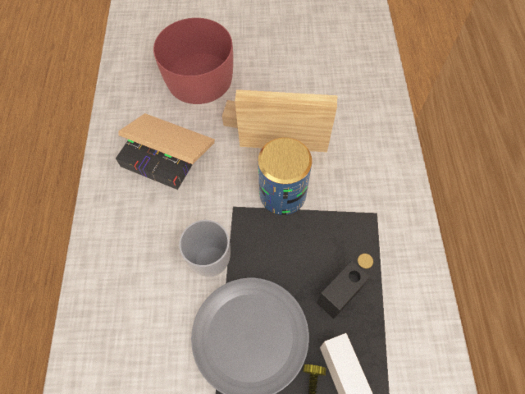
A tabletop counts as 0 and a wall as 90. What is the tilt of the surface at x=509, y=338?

90°

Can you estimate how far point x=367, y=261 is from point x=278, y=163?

19.9cm

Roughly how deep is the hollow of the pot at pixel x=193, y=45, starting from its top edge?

7.7cm

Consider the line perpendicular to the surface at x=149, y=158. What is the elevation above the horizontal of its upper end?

90°

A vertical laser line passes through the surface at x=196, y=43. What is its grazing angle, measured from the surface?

7°

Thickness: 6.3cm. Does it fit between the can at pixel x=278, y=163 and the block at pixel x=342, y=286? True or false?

true

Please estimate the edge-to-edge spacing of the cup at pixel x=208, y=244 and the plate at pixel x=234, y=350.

1.6cm

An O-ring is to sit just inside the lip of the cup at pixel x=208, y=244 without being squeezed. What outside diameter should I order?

6.1cm

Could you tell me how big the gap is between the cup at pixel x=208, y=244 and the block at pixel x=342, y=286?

13.1cm

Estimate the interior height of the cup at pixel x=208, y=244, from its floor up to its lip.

7.6cm

